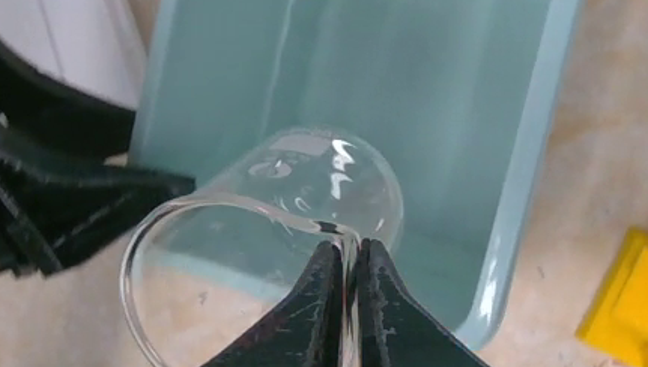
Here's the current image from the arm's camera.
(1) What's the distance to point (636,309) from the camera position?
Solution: 30.8 cm
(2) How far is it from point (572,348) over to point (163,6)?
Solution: 31.9 cm
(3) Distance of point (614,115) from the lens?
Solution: 39.2 cm
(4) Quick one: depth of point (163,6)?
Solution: 35.0 cm
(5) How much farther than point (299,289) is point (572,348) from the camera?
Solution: 29.5 cm
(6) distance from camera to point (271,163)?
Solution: 23.1 cm
